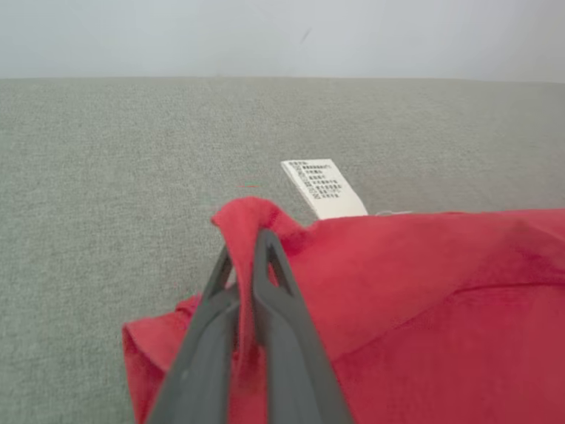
Would you say the point at [497, 354] or the point at [538, 143] is farther from the camera?
A. the point at [538, 143] B. the point at [497, 354]
Answer:
A
Not the pixel distance, the real one: how far is the point at [57, 271] from the point at [515, 409]?
A. 213 millimetres B. 374 millimetres C. 658 millimetres
Answer:
A
Which one's further back, the point at [91, 44] or the point at [560, 349]?
A. the point at [91, 44] B. the point at [560, 349]
Answer:
A
does the point at [197, 160] sit further than 100 millimetres away from the lens
A. Yes B. No
Answer:
A
Please estimate how far the point at [560, 349] lies from the point at [538, 143].
A. 233 millimetres B. 110 millimetres
Answer:
A
How far is the point at [515, 409] from me, looking through this camera?
A. 109 millimetres B. 325 millimetres C. 156 millimetres D. 226 millimetres
Answer:
C
So how far away from us is the point at [57, 271] in this picture?
A. 155 millimetres B. 85 millimetres
Answer:
A
What distance separates the point at [91, 44] from the point at [497, 354]?
A. 505 millimetres B. 726 millimetres C. 352 millimetres
Answer:
A
